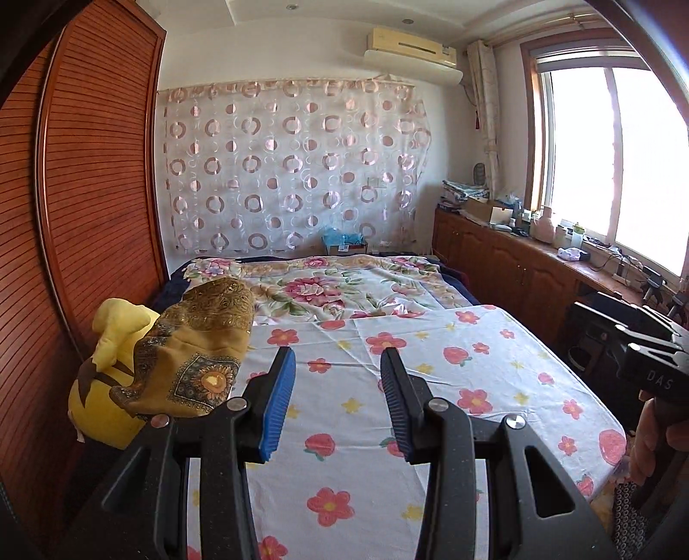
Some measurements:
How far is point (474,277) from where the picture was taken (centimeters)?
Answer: around 180.0 cm
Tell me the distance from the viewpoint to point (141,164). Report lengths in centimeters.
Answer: around 84.2 cm
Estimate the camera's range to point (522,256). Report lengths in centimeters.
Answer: around 131.6 cm
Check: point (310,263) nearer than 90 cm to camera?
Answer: no
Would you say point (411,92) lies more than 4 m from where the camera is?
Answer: no
